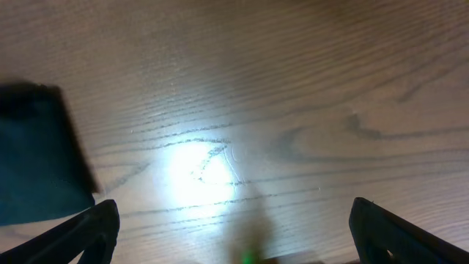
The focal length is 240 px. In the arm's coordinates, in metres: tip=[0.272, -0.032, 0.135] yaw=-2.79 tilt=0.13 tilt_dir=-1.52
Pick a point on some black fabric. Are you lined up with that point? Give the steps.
Black fabric: at (47, 185)
Going straight down, the gripper lands at: (227, 121)
Gap right in the picture ≈ -0.189 m
Gap up in the picture ≈ -0.069 m
Picture right, in the arm's axes = (cos(yaw), sin(yaw)) = (cos(-2.79), sin(-2.79)) = (-0.939, -0.344)
Picture up, in the arm's axes = (-sin(yaw), cos(yaw)) = (0.344, -0.939)
Move = gap right * picture right + gap up * picture up = -0.189 * (-0.939, -0.344) + (-0.069) * (0.344, -0.939) = (0.154, 0.130) m
New position = tip + move = (0.272, -0.032) + (0.154, 0.130) = (0.426, 0.098) m
Distance to move = sqrt(0.154^2 + 0.130^2) = 0.202 m
Lined up (within 0.02 m)? 0.202 >= 0.02, so no
